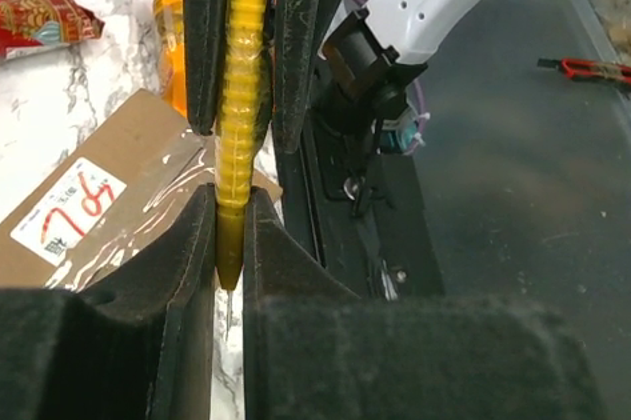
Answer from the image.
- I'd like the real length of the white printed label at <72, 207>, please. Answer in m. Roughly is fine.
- I'd put the white printed label at <72, 207> at 0.07 m.
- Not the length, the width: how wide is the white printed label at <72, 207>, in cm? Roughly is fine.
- Roughly 4 cm.
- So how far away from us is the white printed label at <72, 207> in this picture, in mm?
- The camera is 370 mm from the white printed label at <72, 207>.
